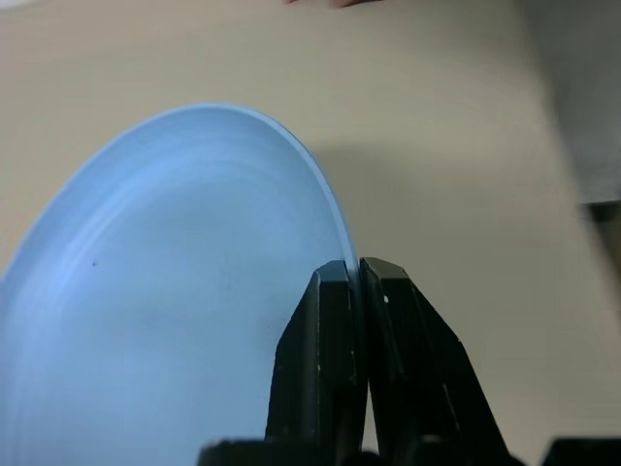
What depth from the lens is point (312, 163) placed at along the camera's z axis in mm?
113

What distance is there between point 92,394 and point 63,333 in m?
0.04

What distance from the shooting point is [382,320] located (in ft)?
0.24

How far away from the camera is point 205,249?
15.1 cm

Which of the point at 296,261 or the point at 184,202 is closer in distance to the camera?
the point at 296,261

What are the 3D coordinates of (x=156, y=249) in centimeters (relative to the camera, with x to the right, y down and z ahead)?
(-6.5, 0.6, 16.6)

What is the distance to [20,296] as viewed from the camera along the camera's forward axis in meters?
0.18

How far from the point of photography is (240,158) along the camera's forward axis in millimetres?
150

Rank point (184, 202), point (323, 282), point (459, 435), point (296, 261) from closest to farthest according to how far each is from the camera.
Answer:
point (459, 435) < point (323, 282) < point (296, 261) < point (184, 202)

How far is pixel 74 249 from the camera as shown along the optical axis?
0.620 feet

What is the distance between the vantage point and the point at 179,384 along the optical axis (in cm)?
13.4

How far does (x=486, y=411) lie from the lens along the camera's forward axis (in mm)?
60

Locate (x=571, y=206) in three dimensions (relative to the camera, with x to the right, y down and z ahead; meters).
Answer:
(0.136, -0.015, 0.195)

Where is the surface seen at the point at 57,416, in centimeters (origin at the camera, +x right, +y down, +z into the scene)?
(-10.6, 7.7, 16.1)

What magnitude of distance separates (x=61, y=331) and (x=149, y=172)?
0.280 feet

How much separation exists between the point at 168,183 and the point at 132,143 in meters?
0.03

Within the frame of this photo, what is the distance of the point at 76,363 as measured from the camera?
16.6 cm

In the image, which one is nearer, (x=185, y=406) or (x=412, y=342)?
(x=412, y=342)

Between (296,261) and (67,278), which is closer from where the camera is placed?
(296,261)

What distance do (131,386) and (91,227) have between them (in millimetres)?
86

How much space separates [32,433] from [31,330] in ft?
0.15

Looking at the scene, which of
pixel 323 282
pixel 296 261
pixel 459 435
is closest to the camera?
pixel 459 435

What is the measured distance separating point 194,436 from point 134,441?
0.097 ft
